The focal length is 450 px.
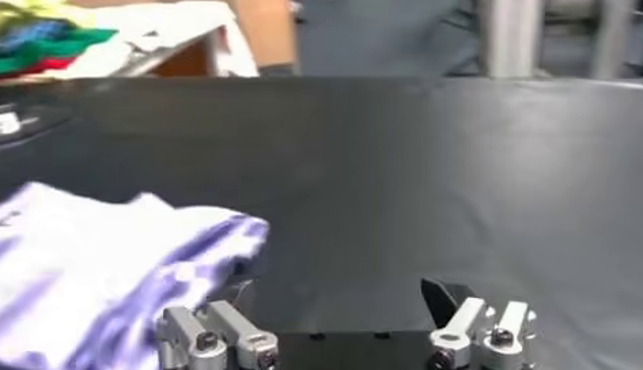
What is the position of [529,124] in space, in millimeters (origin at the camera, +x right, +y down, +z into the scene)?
(236, -69, 508)

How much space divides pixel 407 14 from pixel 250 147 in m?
3.789

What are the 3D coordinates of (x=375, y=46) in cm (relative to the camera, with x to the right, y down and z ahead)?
(40.4, -102.5, 333.4)

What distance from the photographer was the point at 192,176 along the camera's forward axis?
1.692ft

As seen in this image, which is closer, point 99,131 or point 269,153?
point 269,153

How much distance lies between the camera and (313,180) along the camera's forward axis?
47.6 cm

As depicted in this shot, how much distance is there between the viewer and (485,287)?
32.4 cm

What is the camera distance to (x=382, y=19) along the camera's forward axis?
12.787ft

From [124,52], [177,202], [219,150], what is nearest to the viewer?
[177,202]

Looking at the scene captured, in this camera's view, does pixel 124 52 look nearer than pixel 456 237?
No

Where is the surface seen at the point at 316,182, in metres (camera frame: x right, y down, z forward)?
(-0.006, -0.002, 0.470)

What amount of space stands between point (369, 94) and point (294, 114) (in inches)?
4.41

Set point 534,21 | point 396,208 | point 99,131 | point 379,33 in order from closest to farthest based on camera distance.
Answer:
point 396,208, point 99,131, point 534,21, point 379,33

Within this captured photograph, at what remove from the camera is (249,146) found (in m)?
0.558

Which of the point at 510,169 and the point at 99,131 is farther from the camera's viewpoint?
the point at 99,131

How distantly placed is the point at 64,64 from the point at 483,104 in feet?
2.689

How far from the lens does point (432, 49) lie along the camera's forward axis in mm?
3114

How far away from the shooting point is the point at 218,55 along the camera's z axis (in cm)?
132.8

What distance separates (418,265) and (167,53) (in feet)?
2.878

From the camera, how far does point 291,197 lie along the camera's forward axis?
1.492 ft

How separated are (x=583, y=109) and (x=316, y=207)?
341mm

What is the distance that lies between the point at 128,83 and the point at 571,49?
2.755m

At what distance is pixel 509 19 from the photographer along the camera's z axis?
1.200 metres
